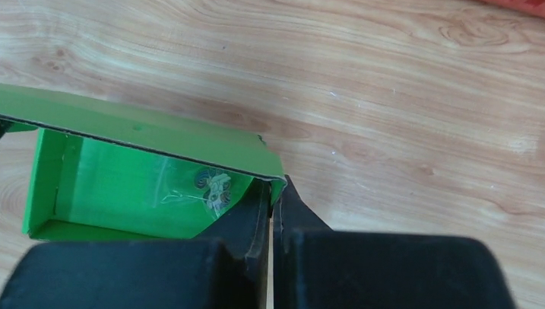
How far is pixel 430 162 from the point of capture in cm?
21.9

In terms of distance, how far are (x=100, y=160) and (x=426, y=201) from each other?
0.219 metres

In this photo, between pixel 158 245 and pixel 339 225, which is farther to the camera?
pixel 339 225

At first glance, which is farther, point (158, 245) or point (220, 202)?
point (220, 202)

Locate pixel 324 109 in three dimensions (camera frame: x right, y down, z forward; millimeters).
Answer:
(36, -31, 224)

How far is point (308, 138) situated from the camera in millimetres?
224

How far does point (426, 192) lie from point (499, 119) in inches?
2.72

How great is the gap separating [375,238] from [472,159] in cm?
22.0

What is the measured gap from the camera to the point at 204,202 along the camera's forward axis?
0.219 metres

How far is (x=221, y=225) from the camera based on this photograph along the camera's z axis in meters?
0.090

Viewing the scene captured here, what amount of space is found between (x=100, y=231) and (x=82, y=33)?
144mm

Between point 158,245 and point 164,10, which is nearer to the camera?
point 158,245

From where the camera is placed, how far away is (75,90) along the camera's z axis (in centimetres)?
23.5

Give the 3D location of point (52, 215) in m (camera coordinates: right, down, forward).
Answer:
(-0.148, 0.041, 0.218)

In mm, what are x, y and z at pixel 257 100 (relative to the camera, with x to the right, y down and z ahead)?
(-11, -38, 227)

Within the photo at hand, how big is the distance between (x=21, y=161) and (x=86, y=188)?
0.208 ft

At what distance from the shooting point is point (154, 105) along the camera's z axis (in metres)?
0.231

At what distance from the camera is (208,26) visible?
23.1 cm

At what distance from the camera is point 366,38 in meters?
0.224

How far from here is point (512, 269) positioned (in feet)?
0.702

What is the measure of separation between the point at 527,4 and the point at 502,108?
0.213 ft
